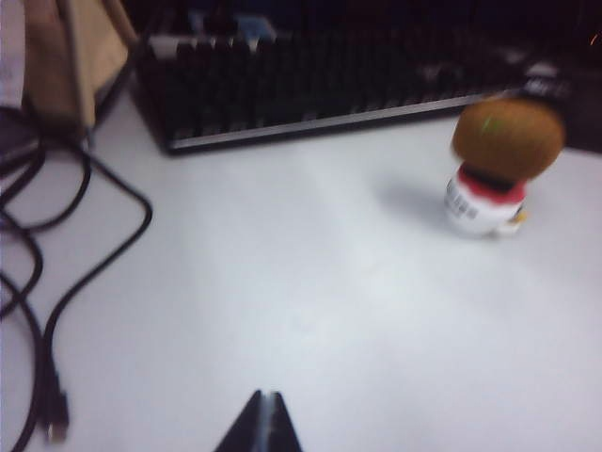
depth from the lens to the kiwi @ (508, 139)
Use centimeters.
28.1 cm.
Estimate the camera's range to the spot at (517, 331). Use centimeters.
27.9 cm.
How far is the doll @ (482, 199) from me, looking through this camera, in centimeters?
30.9 cm.
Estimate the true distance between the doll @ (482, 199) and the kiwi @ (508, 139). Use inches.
1.8 in.
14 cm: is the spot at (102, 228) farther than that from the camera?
Yes.
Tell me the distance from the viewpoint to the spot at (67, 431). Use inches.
7.8 in.
